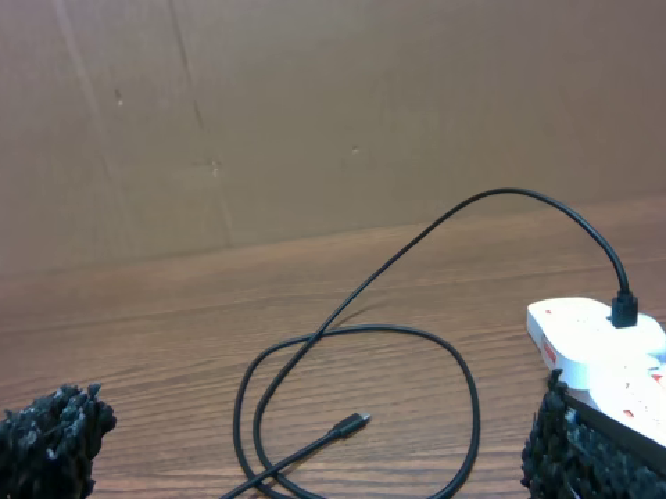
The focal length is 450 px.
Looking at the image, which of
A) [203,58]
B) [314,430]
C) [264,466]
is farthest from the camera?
[203,58]

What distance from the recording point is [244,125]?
58.1 centimetres

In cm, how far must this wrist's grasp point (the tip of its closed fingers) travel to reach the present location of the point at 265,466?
24.1

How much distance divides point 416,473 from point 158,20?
21.67 inches

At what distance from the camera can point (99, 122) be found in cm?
58.2

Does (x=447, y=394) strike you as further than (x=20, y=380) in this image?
No

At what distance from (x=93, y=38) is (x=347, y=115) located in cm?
32.7

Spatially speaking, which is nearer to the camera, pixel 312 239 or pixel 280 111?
pixel 280 111

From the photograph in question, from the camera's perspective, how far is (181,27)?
0.533m

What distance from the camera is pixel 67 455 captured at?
0.266 ft

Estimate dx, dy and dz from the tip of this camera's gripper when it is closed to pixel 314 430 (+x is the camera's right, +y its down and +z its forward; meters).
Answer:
(-0.011, 0.097, 0.233)

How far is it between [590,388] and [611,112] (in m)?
0.420

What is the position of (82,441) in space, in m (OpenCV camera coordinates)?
(-0.049, 0.038, 0.086)

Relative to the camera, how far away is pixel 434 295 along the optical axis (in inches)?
18.22

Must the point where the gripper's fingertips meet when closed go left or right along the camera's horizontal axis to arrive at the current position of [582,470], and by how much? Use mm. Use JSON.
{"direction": "right", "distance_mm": 47}

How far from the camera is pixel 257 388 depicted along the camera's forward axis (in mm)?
375

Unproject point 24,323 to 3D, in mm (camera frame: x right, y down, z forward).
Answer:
(-378, 91, 535)

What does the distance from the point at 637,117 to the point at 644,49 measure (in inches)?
3.12

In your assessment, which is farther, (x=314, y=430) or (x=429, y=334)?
(x=429, y=334)

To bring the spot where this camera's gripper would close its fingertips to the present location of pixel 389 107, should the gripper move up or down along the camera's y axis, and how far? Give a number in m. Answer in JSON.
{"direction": "up", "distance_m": 0.213}

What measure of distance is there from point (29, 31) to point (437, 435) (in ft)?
2.092

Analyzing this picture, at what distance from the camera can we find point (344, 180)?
1.999 feet

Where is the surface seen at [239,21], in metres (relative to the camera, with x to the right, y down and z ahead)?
(-0.112, -0.272, 0.529)

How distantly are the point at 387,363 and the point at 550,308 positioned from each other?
0.142 meters

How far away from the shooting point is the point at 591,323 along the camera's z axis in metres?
0.344

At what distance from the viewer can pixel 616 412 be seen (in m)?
0.279

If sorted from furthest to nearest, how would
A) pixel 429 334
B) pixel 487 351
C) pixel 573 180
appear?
pixel 573 180, pixel 429 334, pixel 487 351
